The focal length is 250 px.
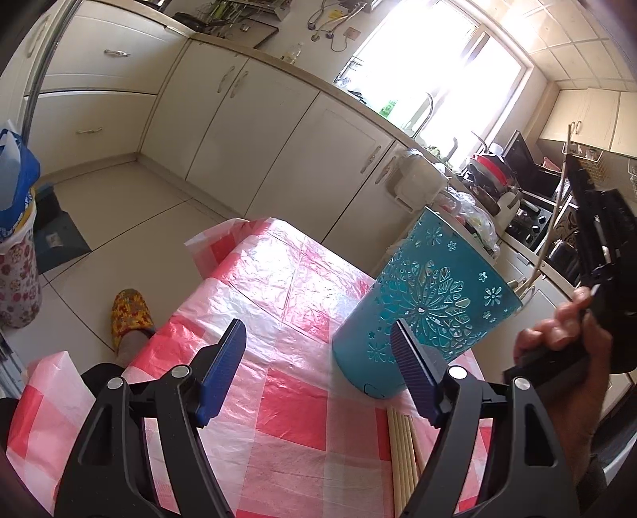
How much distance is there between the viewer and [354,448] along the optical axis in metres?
0.148

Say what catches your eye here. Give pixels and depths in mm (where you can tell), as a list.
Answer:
- teal perforated utensil holder [422,315]: 165 mm
- red-checked tablecloth [287,407]: 153 mm
- patterned bin [18,275]
- slipper [129,315]: 434 mm

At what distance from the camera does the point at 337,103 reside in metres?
0.849

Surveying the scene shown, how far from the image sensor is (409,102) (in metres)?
1.288

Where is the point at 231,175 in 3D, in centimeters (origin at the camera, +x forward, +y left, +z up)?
(102.3, 38.6, 37.9)

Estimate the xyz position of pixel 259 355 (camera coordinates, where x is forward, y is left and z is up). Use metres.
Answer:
(0.176, 0.045, -0.074)

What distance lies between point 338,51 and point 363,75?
0.235m

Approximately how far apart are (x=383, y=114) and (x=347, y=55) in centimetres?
46.5

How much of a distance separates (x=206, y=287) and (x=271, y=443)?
0.136 m

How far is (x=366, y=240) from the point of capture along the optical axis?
1091 millimetres

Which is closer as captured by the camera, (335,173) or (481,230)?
(481,230)

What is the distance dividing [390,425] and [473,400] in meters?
0.171

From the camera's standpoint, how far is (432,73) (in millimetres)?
1183

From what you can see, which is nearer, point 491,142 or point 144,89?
point 144,89

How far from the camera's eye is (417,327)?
16.8cm

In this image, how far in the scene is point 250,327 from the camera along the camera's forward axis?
194 millimetres

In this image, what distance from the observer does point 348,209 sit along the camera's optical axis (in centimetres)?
104.3
